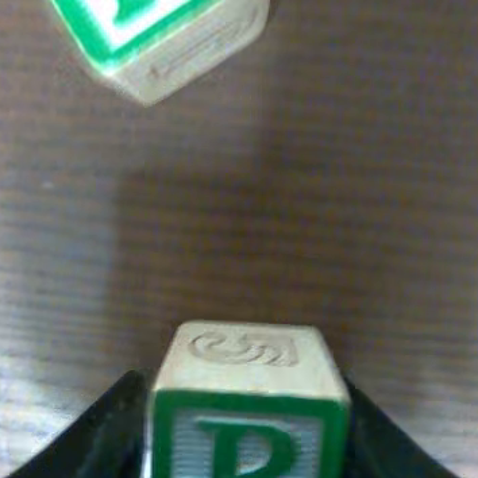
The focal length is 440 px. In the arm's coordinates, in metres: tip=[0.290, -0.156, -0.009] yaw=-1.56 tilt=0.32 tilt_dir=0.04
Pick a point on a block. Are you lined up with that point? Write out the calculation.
Block: at (247, 405)
Where the gripper would land: (225, 398)
Gap right in the picture ≈ 0.003 m
Gap up in the picture ≈ 0.014 m
Picture right, in the arm's axes = (cos(yaw), sin(yaw)) = (cos(-1.56), sin(-1.56)) = (0.011, -1.000)
Picture up, in the arm's axes = (-sin(yaw), cos(yaw)) = (1.000, 0.011)
Move = gap right * picture right + gap up * picture up = 0.003 * (0.011, -1.000) + 0.014 * (1.000, 0.011) = (0.014, -0.003) m
Target = tip + move = (0.290, -0.156) + (0.014, -0.003) = (0.304, -0.159) m
Length of the move = sqrt(0.014^2 + (-0.003)^2) = 0.014 m
Lined up (within 0.02 m)? 0.014 < 0.02, so yes
